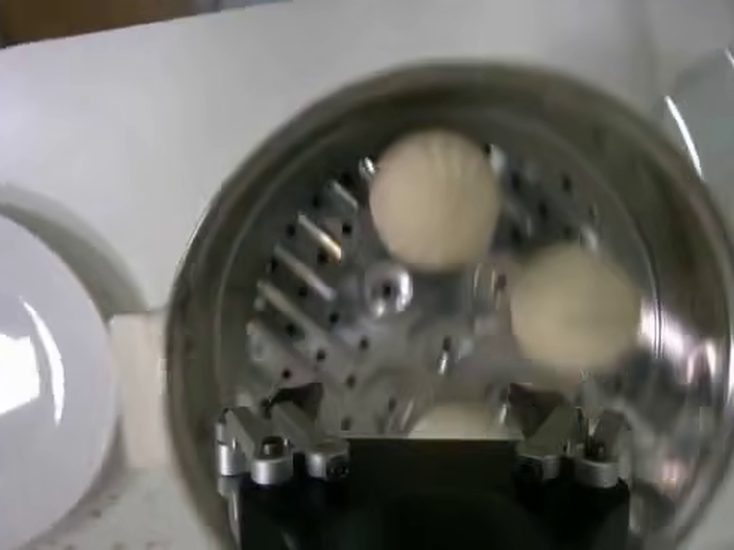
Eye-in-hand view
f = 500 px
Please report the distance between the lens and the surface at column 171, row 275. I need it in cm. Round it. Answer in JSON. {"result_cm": 45}
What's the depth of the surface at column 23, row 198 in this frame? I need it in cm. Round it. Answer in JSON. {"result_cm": 44}
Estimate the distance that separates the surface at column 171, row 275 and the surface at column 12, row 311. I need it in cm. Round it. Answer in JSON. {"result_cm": 13}
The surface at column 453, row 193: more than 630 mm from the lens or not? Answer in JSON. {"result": false}
